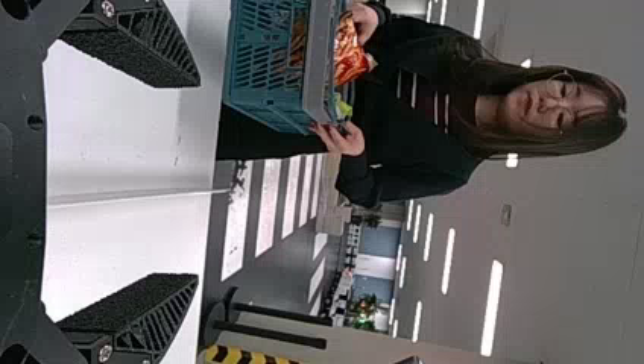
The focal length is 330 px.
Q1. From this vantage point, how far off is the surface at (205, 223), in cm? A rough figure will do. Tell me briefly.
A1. Relative to the camera, the surface at (205, 223) sits at a depth of 71 centimeters.

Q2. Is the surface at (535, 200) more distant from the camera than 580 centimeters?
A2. no

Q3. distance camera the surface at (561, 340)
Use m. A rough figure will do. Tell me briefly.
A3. From where the picture was taken, the surface at (561, 340) is about 2.59 meters away.

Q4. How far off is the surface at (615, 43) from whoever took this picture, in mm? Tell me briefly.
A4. The camera is separated from the surface at (615, 43) by 2426 millimeters.

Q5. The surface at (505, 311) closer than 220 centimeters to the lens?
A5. no

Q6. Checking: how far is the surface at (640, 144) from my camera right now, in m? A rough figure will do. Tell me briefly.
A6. The depth of the surface at (640, 144) is 2.05 meters.

